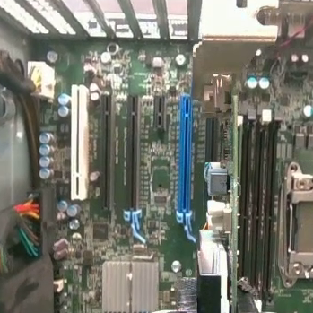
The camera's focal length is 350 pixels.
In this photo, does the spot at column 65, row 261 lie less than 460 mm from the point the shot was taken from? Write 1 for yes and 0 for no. 1
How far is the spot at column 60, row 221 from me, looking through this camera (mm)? ~286 mm.
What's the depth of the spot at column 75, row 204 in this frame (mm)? ~287 mm.
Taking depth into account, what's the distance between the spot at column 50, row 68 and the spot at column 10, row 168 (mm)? ~82 mm.
